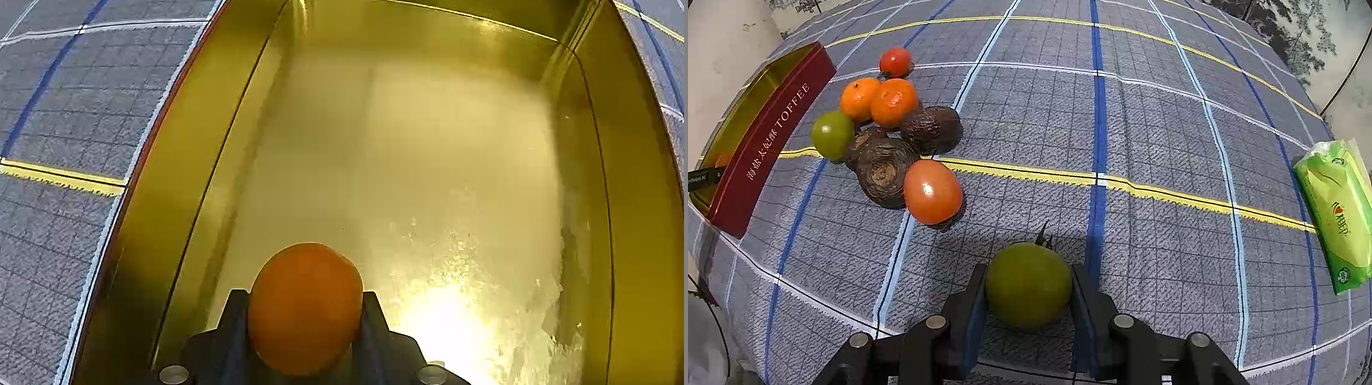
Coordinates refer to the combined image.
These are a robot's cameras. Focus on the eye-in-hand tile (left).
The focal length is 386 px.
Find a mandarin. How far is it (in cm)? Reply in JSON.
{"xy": [304, 308], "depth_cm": 9.8}
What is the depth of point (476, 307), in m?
0.126
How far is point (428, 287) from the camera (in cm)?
13.0
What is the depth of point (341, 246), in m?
0.139
